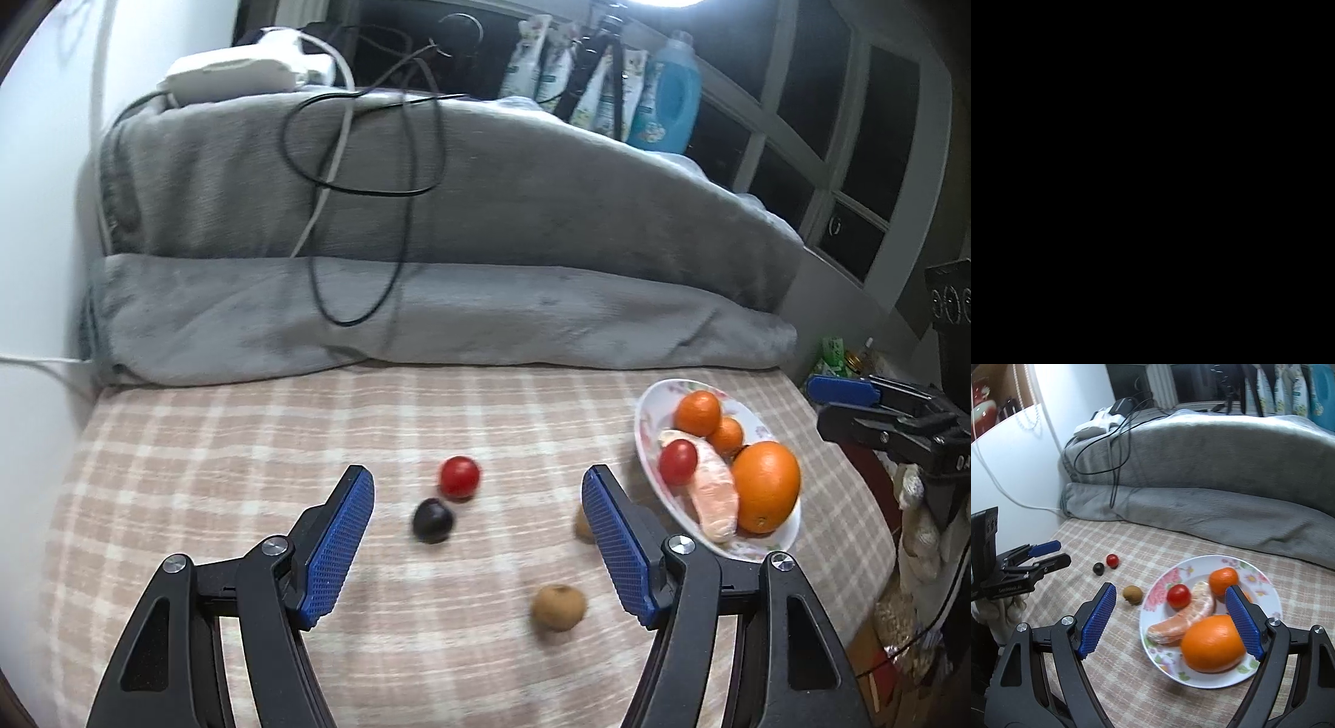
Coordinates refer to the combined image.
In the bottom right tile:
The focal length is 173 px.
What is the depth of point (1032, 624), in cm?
24.1
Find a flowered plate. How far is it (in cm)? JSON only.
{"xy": [1266, 585], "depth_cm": 19.9}
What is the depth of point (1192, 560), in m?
0.252
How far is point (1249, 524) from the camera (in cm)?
27.1
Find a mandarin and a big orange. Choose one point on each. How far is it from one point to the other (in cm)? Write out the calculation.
Mandarin: pixel (1224, 578), depth ≈ 20.2 cm
Big orange: pixel (1213, 644), depth ≈ 13.5 cm
Offset in the image plane ≈ 5.6 cm
Depth offset = 20.2 − 13.5 = 6.7 cm
Distance = √(offset in the image plane² + depth offset²) = √(5.6² + 6.7²) = 8.7 cm
